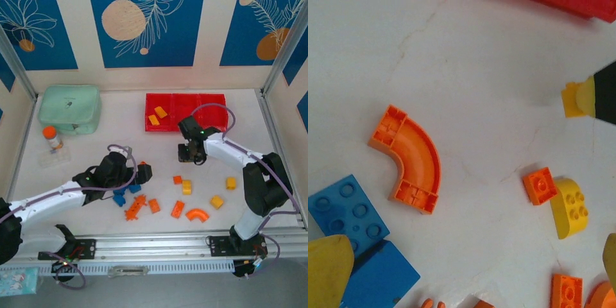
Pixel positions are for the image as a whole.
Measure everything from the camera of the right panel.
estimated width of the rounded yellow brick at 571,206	3.7 centimeters
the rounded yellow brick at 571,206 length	6.1 centimeters
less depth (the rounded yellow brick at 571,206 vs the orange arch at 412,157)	the orange arch
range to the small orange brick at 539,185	26.7 centimeters
